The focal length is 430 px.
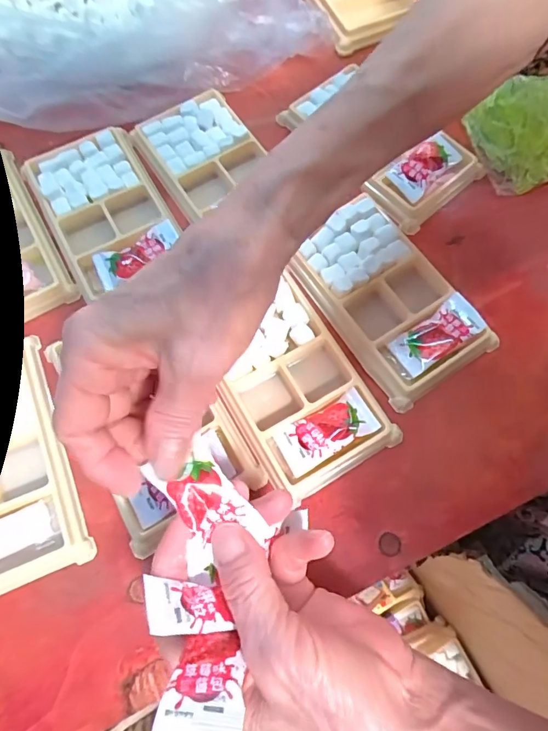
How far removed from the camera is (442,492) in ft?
0.801

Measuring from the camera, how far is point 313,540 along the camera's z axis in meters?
0.177

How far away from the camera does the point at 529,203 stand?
0.306m

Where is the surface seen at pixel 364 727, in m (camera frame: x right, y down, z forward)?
(0.030, 0.121, 0.144)

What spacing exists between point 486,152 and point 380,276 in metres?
0.143

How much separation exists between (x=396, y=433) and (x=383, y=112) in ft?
0.532

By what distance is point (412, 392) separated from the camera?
0.252 meters

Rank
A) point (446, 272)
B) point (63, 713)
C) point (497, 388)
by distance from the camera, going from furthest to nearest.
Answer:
point (446, 272), point (497, 388), point (63, 713)

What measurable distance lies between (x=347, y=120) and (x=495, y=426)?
7.47 inches

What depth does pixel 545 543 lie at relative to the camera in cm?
30.0

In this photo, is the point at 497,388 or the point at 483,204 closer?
the point at 497,388

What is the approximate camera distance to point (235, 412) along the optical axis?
0.811ft

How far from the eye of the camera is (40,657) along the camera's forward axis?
21.9 cm

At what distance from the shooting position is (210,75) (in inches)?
12.91

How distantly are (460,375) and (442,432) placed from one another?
0.122 feet

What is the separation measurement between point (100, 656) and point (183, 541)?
9.5 centimetres

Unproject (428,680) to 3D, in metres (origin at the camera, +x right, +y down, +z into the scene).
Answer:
(0.061, 0.124, 0.170)

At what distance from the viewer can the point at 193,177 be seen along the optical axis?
0.303 metres

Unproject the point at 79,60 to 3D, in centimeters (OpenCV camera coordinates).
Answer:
(-14.2, -22.2, 31.4)

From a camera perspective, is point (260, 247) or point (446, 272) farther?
point (446, 272)

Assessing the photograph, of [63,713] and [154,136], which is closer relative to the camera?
[63,713]

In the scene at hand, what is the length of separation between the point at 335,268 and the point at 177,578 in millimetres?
196

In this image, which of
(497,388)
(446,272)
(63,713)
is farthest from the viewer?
(446,272)
